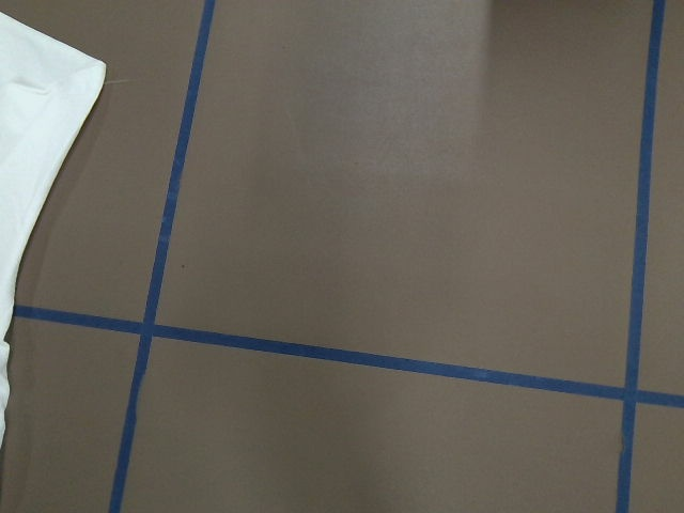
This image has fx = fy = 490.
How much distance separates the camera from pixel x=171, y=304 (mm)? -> 420 mm
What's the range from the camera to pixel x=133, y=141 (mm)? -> 440 mm
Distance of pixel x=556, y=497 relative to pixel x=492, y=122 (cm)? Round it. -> 31 cm
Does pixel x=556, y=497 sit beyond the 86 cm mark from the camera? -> No
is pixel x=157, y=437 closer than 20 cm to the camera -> No
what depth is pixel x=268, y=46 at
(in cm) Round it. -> 45 cm
